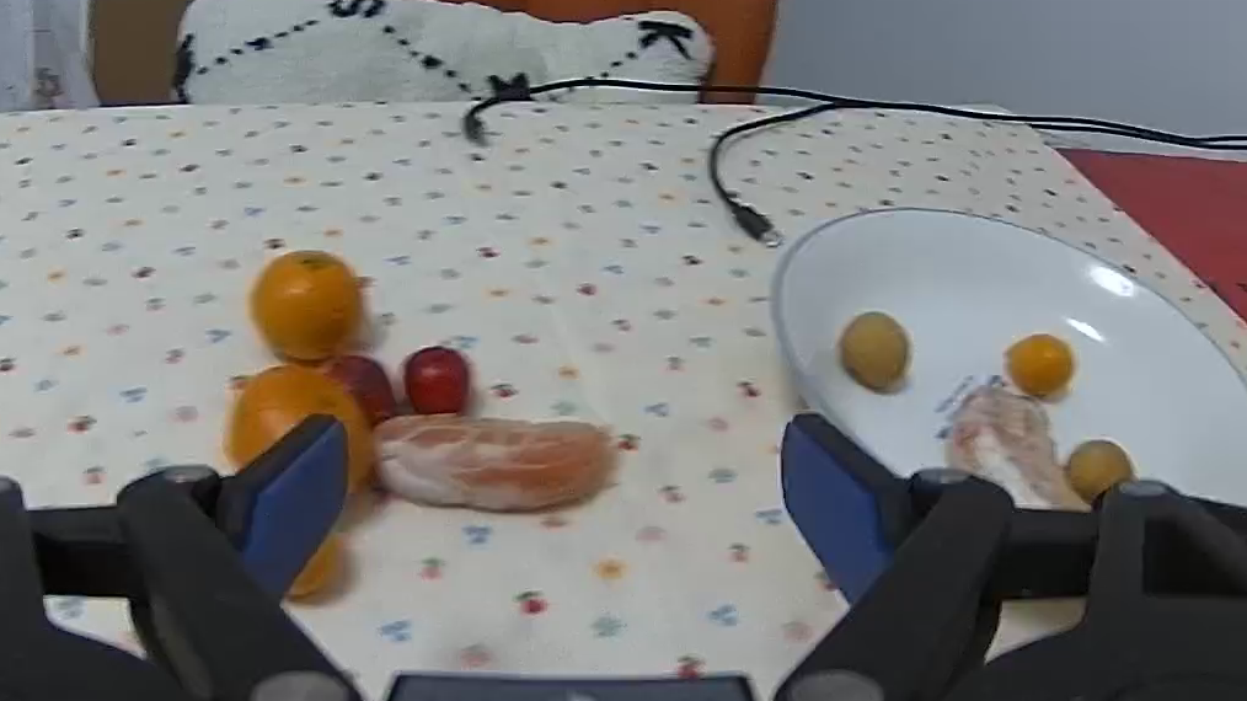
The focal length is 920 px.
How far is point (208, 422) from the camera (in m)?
0.268
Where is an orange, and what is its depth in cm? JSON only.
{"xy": [309, 293], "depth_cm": 28.9}
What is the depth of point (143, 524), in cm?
8.5
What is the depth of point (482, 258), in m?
0.372
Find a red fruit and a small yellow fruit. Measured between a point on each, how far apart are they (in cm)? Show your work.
Red fruit: at (364, 376), depth ≈ 27.2 cm
Small yellow fruit: at (876, 348), depth ≈ 30.9 cm
Offset across the image ≈ 17.1 cm
Depth offset = 30.9 - 27.2 = 3.7 cm
Straight-line distance = √(offset across the image² + depth offset²) = √(17.1² + 3.7²) = 17.5 cm
